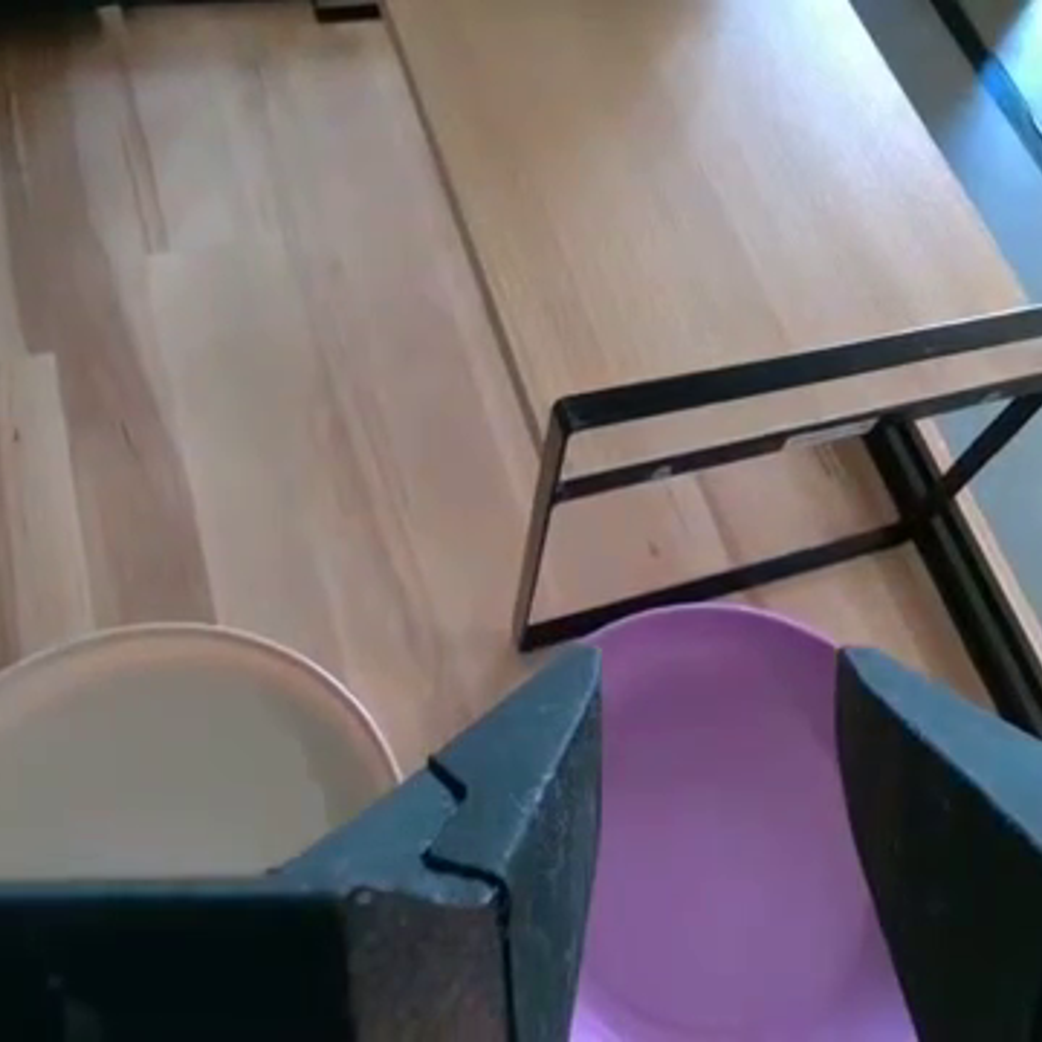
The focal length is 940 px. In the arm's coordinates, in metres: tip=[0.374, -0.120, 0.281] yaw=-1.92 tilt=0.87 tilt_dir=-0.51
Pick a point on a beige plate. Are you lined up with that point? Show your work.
Beige plate: pixel (166, 751)
Where the gripper would land if it went straight down: (528, 921)
Offset right in the picture ≈ -0.142 m
Offset up in the picture ≈ 0.055 m
Picture right, in the arm's axes = (cos(yaw), sin(yaw)) = (cos(-1.92), sin(-1.92)) = (-0.342, -0.940)
Picture up, in the arm's axes = (-sin(yaw), cos(yaw)) = (0.940, -0.342)
Move = offset right * picture right + offset up * picture up = -0.142 * (-0.342, -0.940) + 0.055 * (0.940, -0.342) = (0.100, 0.115) m
Goal = tip + move = (0.374, -0.120) + (0.100, 0.115) = (0.474, -0.005) m
Distance to move = sqrt(0.100^2 + 0.115^2) = 0.152 m
Lined up (within 0.02 m)? 0.152 >= 0.02, so no
